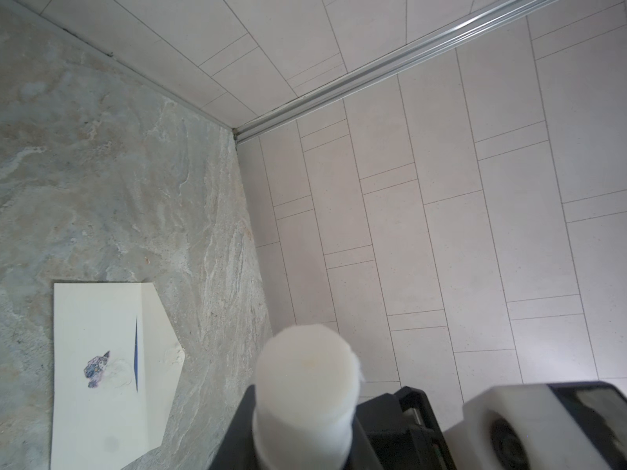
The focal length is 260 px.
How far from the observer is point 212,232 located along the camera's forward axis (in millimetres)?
561

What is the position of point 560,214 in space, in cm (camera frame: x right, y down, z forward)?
(49.8, -3.6, 59.1)

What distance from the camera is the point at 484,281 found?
62.8 cm

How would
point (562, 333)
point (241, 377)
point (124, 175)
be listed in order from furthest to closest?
point (562, 333) > point (241, 377) > point (124, 175)

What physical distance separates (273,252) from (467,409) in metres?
0.688

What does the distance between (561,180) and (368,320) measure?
48.7 centimetres

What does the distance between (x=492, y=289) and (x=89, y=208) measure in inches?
30.52

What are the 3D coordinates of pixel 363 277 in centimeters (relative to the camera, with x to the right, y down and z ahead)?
(12.6, 10.8, 70.4)

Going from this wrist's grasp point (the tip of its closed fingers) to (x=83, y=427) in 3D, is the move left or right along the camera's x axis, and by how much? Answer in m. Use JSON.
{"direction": "left", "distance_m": 0.255}

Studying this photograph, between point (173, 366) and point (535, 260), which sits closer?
point (173, 366)

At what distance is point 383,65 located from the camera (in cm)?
65.8

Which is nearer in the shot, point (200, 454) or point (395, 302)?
point (200, 454)

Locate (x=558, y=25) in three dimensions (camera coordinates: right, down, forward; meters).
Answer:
(0.471, -0.378, 0.588)

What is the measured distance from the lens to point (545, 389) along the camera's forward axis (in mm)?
100

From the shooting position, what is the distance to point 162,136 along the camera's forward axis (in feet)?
1.584

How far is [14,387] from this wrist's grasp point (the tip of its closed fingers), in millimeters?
327

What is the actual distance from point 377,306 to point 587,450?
62.5 centimetres

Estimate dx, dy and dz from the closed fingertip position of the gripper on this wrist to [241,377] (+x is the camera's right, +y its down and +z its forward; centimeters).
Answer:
(-14.9, 23.8, 45.8)

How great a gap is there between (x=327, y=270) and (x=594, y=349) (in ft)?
1.857

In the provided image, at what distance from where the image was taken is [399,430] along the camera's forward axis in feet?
0.479

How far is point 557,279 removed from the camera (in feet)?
1.945

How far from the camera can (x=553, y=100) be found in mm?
592

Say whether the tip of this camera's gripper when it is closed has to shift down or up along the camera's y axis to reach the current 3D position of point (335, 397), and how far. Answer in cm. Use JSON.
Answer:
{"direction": "up", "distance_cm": 2.5}

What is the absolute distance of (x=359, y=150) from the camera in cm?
70.0

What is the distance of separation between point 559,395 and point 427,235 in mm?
591

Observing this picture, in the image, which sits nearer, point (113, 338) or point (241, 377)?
point (113, 338)

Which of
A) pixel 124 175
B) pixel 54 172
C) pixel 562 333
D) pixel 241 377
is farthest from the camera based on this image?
pixel 562 333
